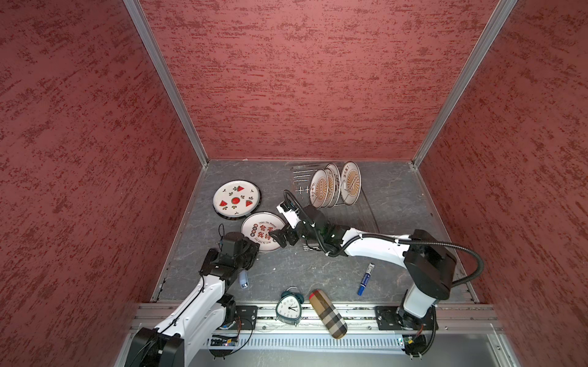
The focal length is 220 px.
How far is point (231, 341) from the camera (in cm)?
71.5
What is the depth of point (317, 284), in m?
0.828
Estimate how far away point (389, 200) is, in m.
1.088
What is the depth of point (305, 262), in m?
0.884
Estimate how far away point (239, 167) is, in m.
1.219
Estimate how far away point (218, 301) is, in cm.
64.5
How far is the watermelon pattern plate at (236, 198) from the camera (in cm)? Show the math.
Edges: (212, 198), (260, 198)
True size: about 22.1 cm
Size in the image = 260 - 212 = 48 px
Depth = focal length * true size / size in the image = 220 * 22.1 / 48 = 101.3 cm
